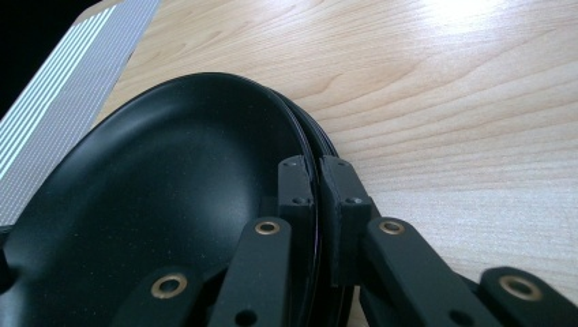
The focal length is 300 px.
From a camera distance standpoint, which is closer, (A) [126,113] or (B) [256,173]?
(B) [256,173]

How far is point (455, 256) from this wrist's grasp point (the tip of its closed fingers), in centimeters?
6.7

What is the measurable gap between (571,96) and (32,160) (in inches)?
19.45

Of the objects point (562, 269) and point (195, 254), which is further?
point (195, 254)

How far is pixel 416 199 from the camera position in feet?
0.451

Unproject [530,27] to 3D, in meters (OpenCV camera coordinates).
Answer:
(0.126, -0.070, 0.153)

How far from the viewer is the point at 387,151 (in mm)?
155

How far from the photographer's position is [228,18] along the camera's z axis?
0.309 meters

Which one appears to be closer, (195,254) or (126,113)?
(195,254)

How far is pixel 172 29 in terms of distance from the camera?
360 millimetres

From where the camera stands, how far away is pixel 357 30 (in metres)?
0.210

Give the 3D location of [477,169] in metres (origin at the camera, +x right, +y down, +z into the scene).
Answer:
(0.085, 0.003, 0.132)

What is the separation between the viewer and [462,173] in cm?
13.4

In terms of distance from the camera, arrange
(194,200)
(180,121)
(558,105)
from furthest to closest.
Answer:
1. (180,121)
2. (194,200)
3. (558,105)

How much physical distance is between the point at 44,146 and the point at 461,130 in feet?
1.456

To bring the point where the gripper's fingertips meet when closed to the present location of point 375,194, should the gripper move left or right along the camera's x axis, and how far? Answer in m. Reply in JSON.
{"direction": "right", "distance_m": 0.035}

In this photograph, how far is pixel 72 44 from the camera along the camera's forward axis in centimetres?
52.8

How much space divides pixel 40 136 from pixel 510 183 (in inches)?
19.45

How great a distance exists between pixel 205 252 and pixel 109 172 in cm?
10.6

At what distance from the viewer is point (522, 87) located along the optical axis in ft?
0.460

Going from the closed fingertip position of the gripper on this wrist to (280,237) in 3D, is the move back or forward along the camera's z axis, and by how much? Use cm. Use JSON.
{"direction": "back", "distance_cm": 4.4}

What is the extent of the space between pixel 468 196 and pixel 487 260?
1.07 inches

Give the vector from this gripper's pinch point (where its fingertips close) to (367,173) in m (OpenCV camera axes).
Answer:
(0.032, -0.001, 0.042)

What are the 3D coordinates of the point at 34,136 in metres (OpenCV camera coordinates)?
(-0.338, -0.035, 0.392)

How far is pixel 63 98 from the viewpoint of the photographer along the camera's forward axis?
16.28 inches

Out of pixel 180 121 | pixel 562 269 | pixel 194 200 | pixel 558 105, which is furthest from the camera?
pixel 180 121

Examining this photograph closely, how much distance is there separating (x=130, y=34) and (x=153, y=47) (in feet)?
0.306
